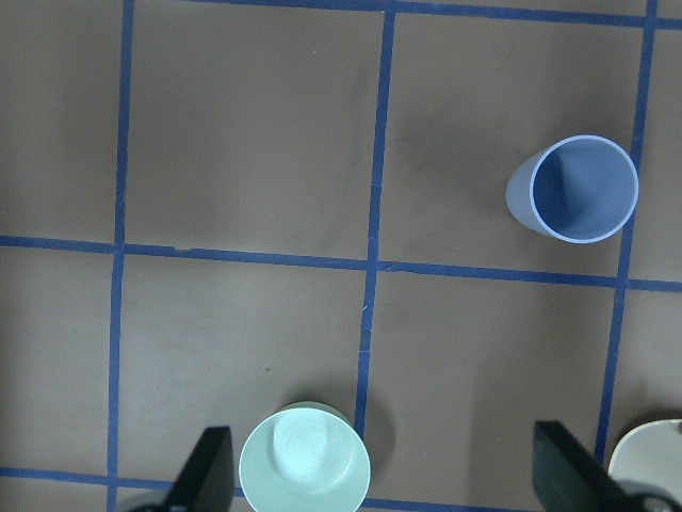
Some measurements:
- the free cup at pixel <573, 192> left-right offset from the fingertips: 19.3 cm right
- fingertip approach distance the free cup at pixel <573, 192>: 29.4 cm
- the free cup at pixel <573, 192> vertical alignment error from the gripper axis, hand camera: 8.3 cm up
